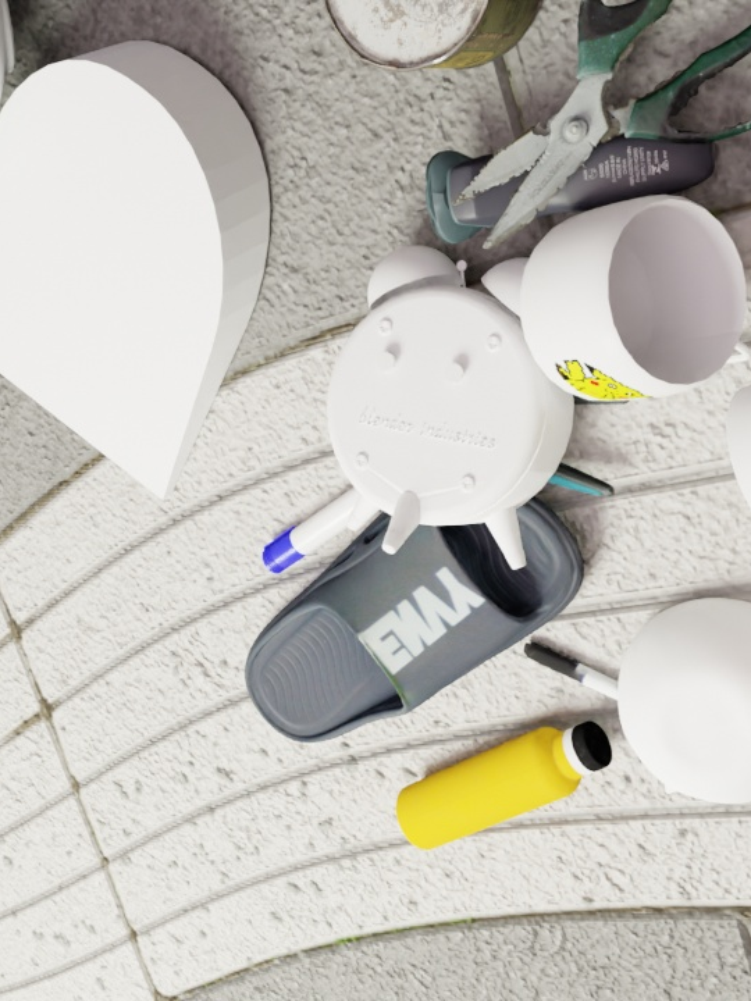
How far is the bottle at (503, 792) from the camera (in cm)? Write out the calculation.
Edges: (400, 827), (607, 739)
Real span across the view ≈ 13.7 cm
Span in pixels = √((607 − 400)² + (827 − 739)²) = 225 px
Focal length ≈ 1280 px
Depth = focal length × real span / span in pixels = 1280 × 13.7 / 225 = 77.9 cm
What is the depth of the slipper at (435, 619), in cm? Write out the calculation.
Edges: (253, 704), (553, 512)
Real span across the view ≈ 21.3 cm
Span in pixels = √((553 − 253)² + (704 − 512)²) = 356 px
Depth = focal length × real span / span in pixels = 1280 × 21.3 / 356 = 76.6 cm
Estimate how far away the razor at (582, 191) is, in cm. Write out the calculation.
Edges: (427, 209), (713, 144)
Real span across the view ≈ 14.7 cm
Span in pixels = √((713 − 427)² + (209 − 144)²) = 293 px
Depth = focal length × real span / span in pixels = 1280 × 14.7 / 293 = 64.2 cm
